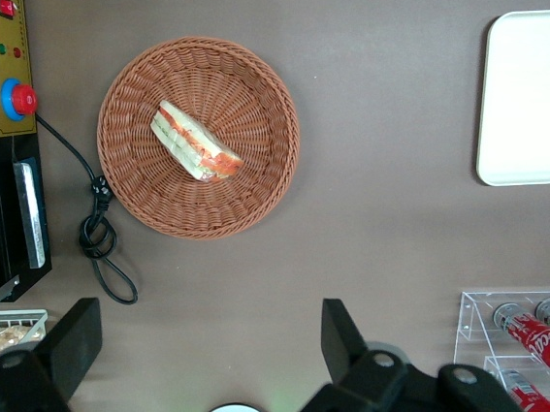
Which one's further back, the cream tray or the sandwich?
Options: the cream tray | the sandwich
the cream tray
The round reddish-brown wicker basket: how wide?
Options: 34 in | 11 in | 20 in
11 in
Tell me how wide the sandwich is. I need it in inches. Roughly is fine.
2 in
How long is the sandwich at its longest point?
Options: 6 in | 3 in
6 in
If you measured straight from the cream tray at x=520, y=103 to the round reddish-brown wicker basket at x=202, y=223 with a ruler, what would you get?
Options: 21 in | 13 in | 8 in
21 in
